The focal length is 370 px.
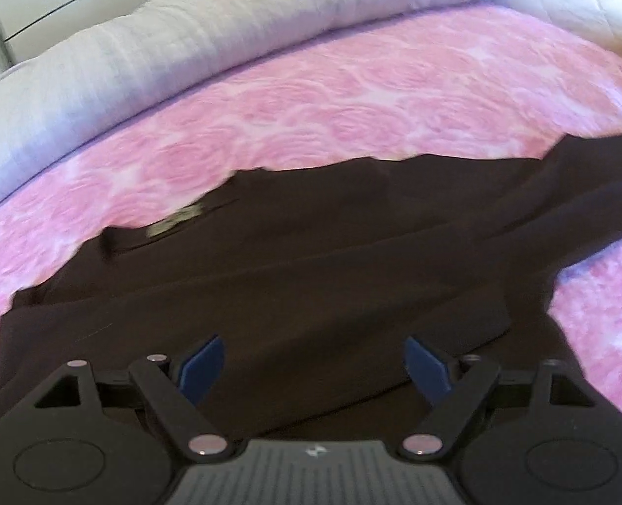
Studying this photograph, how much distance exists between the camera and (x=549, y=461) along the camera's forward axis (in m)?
0.048

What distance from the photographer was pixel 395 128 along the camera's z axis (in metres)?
0.387

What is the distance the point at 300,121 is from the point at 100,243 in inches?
10.39

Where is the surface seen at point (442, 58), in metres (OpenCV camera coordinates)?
(0.211, -0.318, 0.506)

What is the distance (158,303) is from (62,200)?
29.3cm

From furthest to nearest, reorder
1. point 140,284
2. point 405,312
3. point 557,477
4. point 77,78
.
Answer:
point 77,78 → point 140,284 → point 405,312 → point 557,477

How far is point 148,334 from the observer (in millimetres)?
236

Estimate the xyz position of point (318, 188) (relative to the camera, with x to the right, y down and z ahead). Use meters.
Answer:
(0.006, -0.056, 0.316)

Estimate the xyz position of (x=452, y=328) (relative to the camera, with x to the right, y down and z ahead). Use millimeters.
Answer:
(85, 45, 206)

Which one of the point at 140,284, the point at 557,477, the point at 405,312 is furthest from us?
the point at 140,284

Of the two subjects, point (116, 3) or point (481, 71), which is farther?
point (116, 3)

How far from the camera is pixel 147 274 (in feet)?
0.936

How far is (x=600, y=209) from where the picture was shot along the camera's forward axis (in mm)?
254

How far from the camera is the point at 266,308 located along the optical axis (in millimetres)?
233

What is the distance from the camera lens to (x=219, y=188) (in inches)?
13.44

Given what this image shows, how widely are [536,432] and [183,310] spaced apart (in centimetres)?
23.1

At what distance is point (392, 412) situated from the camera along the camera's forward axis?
18.4 cm

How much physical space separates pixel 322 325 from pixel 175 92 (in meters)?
0.510

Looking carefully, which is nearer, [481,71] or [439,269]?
[439,269]

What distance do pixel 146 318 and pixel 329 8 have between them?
0.641 meters

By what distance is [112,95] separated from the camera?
48.6cm

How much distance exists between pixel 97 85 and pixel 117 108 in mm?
55

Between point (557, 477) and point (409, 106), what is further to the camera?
point (409, 106)
